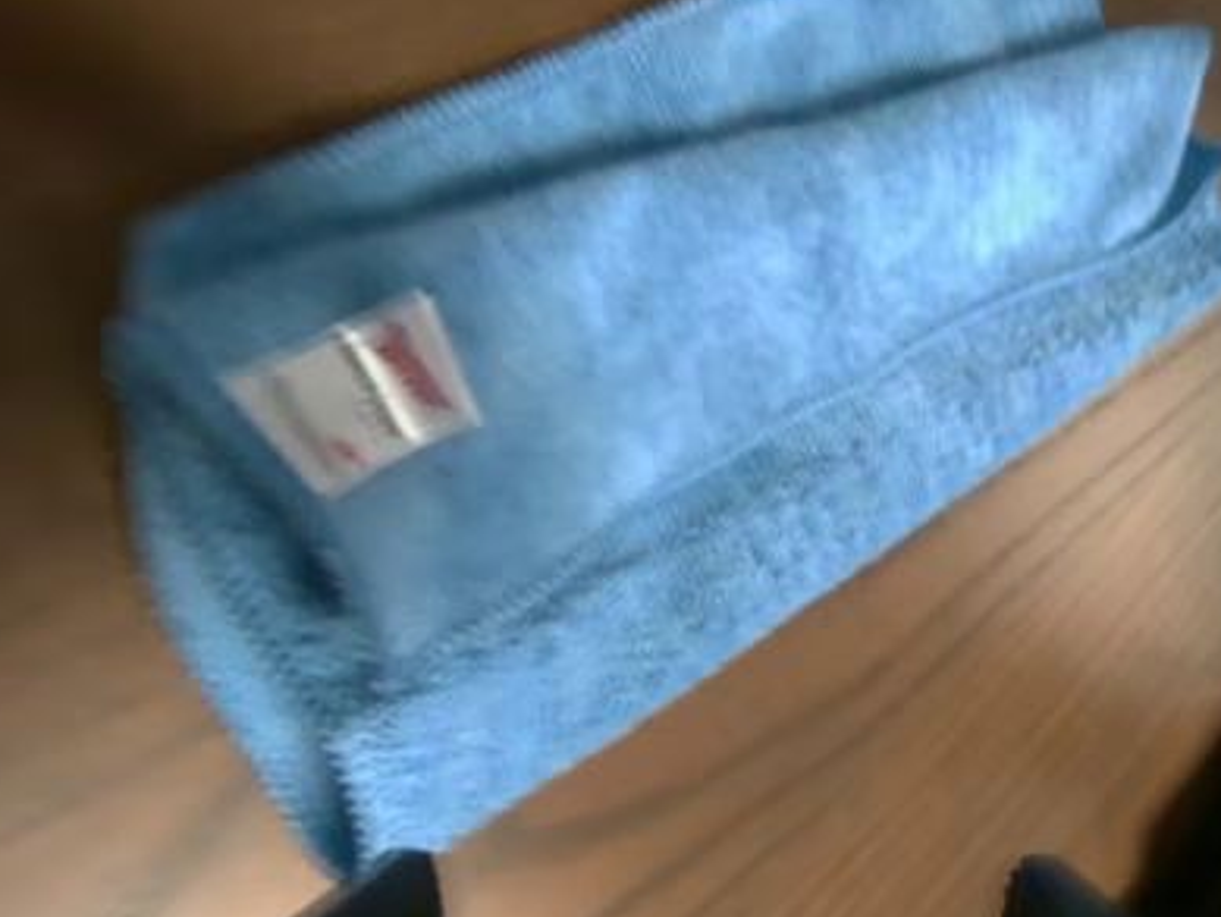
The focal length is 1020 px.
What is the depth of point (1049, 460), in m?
0.295
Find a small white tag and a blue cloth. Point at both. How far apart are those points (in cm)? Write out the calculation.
Small white tag: pixel (349, 400), depth ≈ 15.3 cm
Blue cloth: pixel (811, 227), depth ≈ 21.6 cm
Offset in the image plane ≈ 8.8 cm
Depth offset = 21.6 − 15.3 = 6.3 cm
Total distance = √(offset in the image plane² + depth offset²) = √(8.8² + 6.3²) = 10.8 cm
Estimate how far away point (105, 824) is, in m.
0.161
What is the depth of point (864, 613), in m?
0.253
